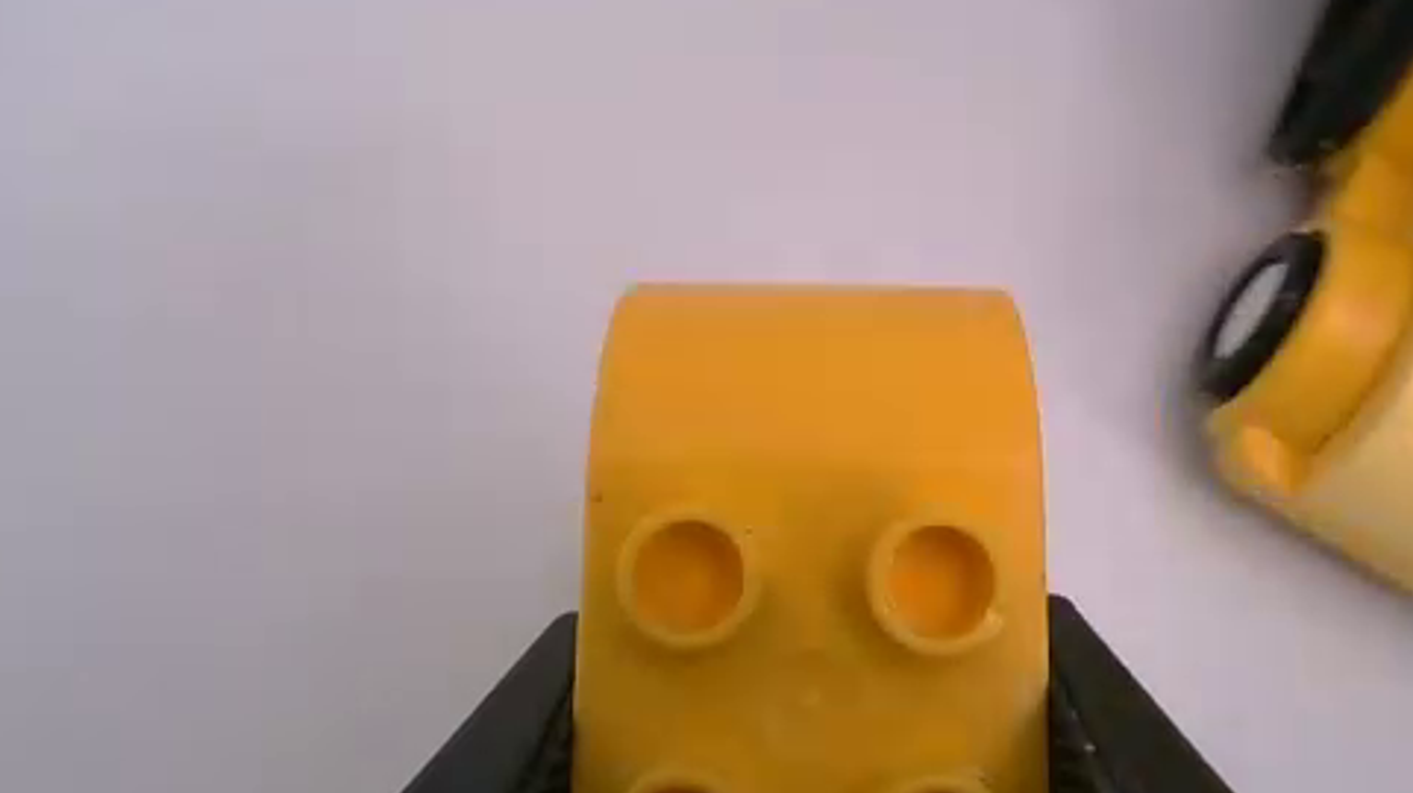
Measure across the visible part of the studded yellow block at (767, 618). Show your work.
Physical size ≈ 3.1 cm
Edges: (583, 618), (1044, 618)
Size in pixels = 1044 - 583 = 461 px
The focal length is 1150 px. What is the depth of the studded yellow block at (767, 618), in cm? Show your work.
Depth = focal length * physical size / size in pixels = 1150 * 3.1 / 461 = 7.7 cm
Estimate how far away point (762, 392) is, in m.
0.083
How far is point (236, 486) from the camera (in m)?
0.158
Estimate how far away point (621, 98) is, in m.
0.182
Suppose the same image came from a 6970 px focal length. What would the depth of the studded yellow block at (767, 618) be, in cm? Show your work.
Depth = focal length * physical size / size in pixels = 6970 * 3.1 / 461 = 46.9 cm
